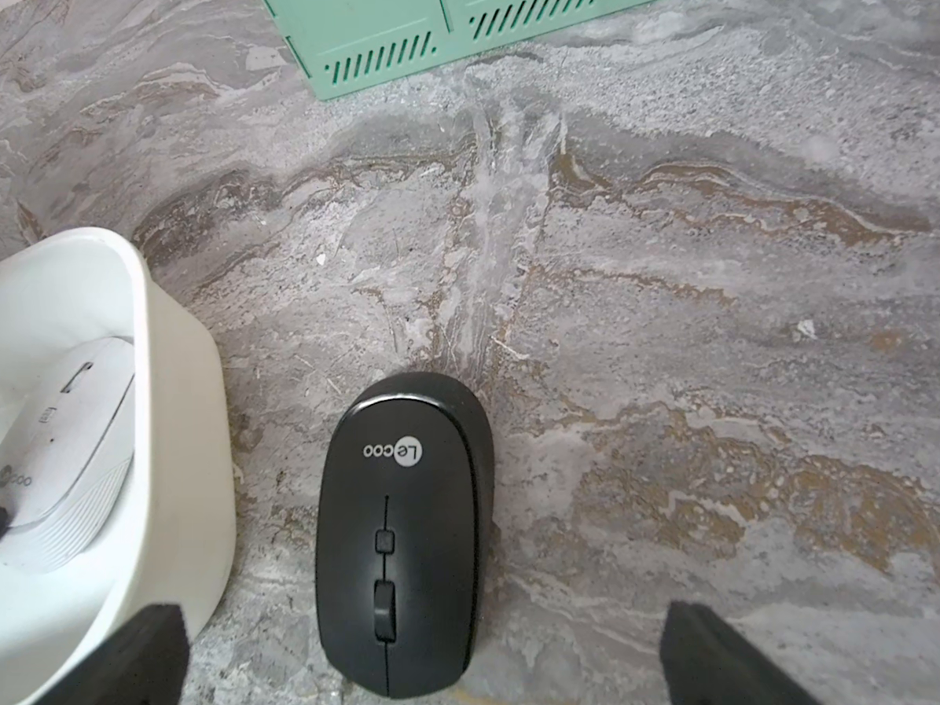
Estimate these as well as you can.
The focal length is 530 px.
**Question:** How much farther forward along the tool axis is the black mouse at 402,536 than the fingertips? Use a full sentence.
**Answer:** To be level with the black mouse at 402,536, the gripper must still advance 6.1 cm.

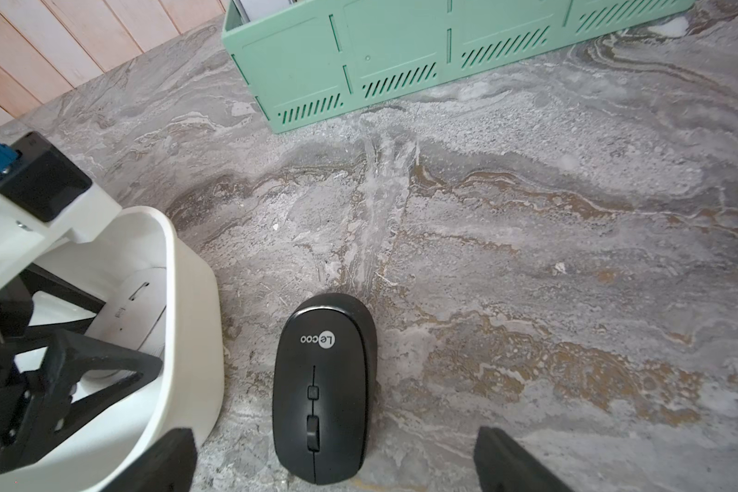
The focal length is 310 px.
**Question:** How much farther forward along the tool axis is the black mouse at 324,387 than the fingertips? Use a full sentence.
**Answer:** To be level with the black mouse at 324,387, the gripper must still advance 6.1 cm.

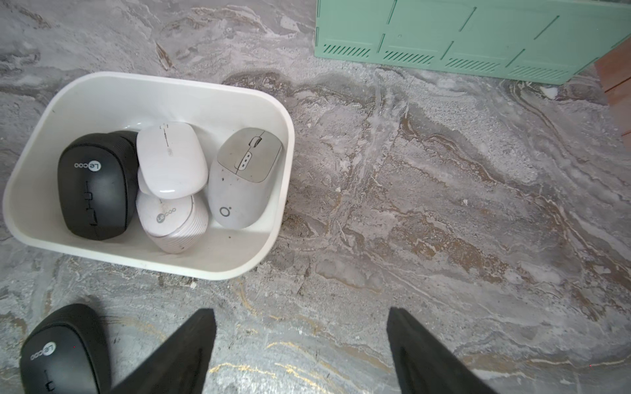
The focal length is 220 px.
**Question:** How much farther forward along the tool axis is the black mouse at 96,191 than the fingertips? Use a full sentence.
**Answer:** To be level with the black mouse at 96,191, the gripper must still advance 12.4 cm.

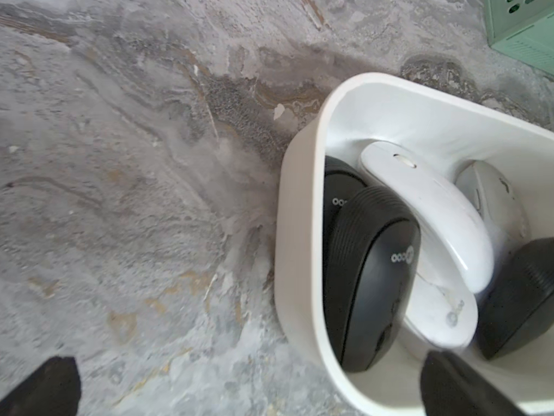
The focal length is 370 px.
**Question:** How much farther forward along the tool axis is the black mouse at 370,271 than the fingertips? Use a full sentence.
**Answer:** To be level with the black mouse at 370,271, the gripper must still advance 7.4 cm.

